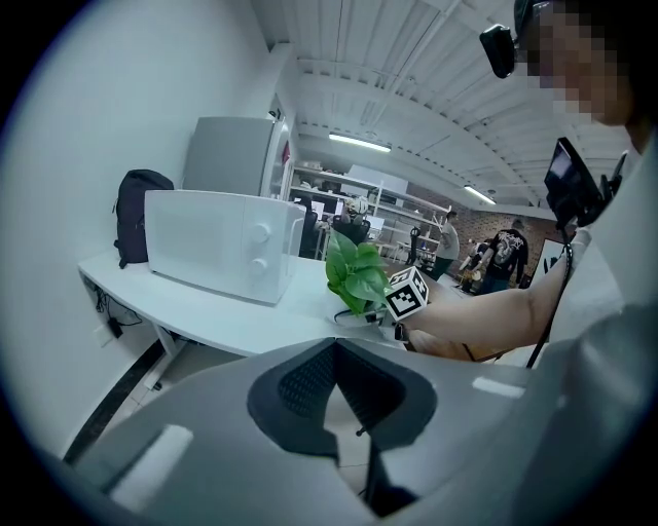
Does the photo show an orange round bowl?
No.
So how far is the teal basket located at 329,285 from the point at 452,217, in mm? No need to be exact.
Not visible.
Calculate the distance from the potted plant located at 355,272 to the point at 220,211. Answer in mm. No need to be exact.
Approx. 313 mm.
